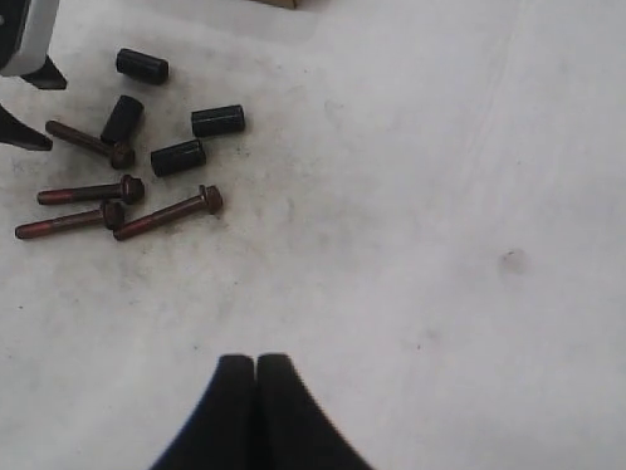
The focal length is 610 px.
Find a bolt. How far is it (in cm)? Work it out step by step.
Location: (208, 201)
Edge pixels: (121, 226), (220, 196)
Size in pixels = sqrt((220 - 121)^2 + (226 - 196)^2) = 103 px
Actual size: about 6.9 cm
Depth = focal length * actual size / size in pixels = 610 * 6.9 / 103 = 40.9 cm
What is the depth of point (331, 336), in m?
0.360
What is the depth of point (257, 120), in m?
0.416
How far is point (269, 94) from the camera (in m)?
0.421
